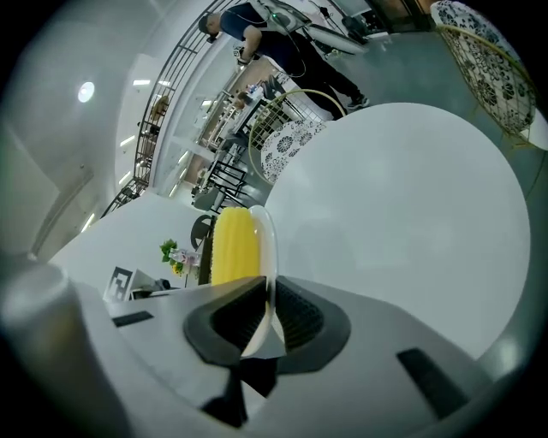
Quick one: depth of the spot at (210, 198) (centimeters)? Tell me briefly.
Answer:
The spot at (210, 198) has a depth from the camera of 187.2 centimetres.
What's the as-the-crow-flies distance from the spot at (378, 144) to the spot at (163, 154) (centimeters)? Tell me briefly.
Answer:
Measured in 3D, the distance from the spot at (378, 144) to the spot at (163, 154) is 556.0 centimetres.
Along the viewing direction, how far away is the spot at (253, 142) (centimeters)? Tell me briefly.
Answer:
Measured from the camera, the spot at (253, 142) is 73.0 centimetres away.
